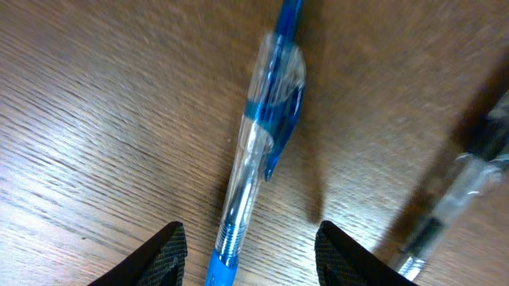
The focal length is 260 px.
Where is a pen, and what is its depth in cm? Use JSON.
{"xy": [276, 86], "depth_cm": 7.5}
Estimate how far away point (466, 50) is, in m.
0.072
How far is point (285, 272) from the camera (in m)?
0.113
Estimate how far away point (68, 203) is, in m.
0.105
